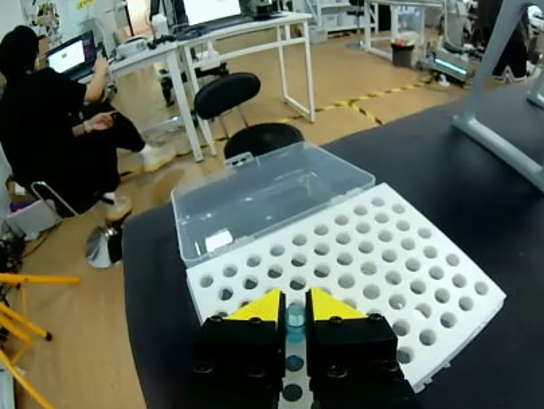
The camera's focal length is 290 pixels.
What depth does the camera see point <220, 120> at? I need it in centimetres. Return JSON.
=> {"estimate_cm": 216}
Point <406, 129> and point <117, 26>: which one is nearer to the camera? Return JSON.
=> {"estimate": "point <406, 129>"}
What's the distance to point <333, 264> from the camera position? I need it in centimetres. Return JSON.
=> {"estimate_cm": 13}
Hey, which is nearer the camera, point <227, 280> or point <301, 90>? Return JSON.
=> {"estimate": "point <227, 280>"}
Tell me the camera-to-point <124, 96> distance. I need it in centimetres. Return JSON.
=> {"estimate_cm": 324}
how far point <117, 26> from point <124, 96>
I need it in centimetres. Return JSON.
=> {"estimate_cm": 209}
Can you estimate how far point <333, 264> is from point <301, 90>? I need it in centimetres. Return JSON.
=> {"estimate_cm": 246}
